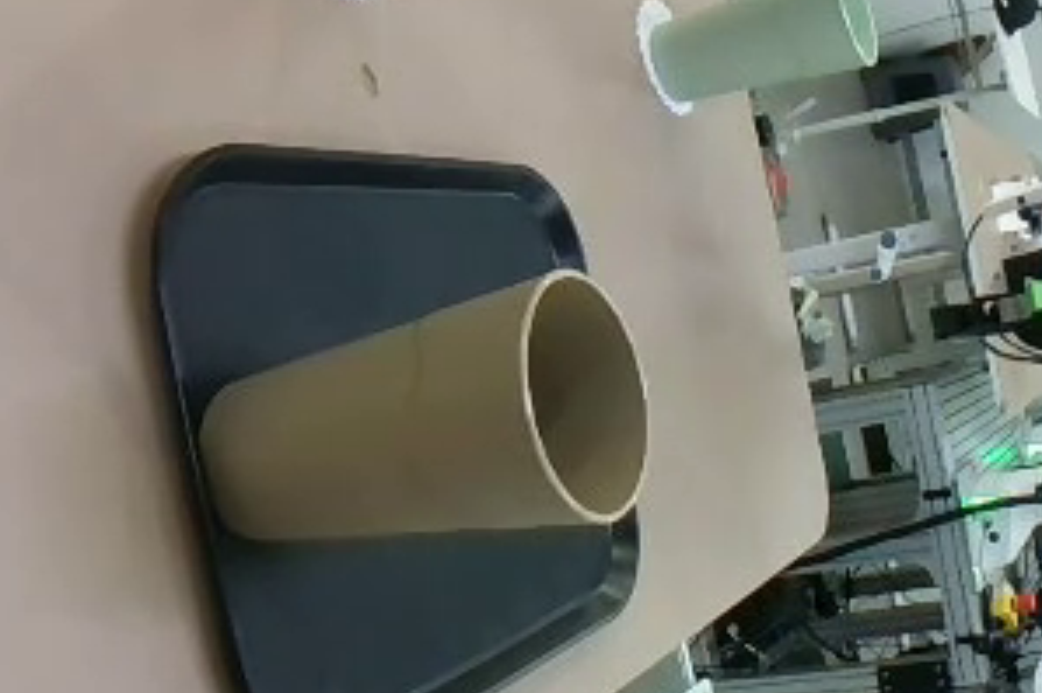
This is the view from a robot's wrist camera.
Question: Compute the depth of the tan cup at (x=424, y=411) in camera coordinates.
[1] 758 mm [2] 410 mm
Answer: [2]

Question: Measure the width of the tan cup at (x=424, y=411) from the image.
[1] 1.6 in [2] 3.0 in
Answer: [2]

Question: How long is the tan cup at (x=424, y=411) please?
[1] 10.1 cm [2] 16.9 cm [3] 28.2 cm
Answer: [2]

